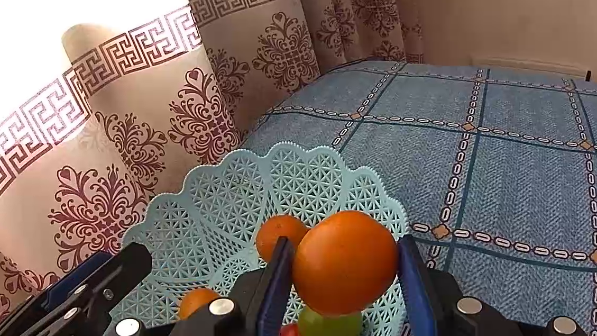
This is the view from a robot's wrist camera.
If the pale teal lattice basket at x=200, y=231 were slid straight up to the top edge of the photo, would it still be in the right half?
=> no
With one ping from a sonar on the camera, would it pick up the echo off the green tomato at x=326, y=334 before the one off the orange at x=347, y=260?
=> no
With focus locked on the green tomato at x=326, y=334, does the orange at x=347, y=260 sit in front of the focus or behind the focus?
=> in front of the focus
